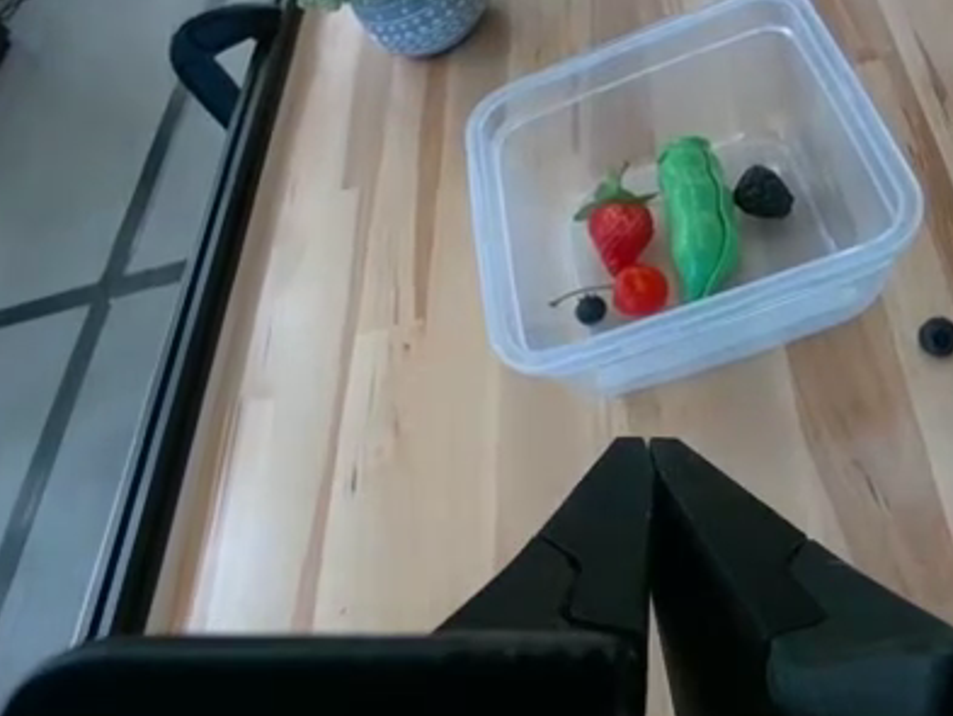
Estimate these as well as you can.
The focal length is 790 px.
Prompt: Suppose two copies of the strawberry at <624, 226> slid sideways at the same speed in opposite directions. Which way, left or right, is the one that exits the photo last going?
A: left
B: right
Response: A

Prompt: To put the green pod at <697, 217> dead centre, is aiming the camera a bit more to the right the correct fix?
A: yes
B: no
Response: A

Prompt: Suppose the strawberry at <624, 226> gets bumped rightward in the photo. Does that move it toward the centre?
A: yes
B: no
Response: B

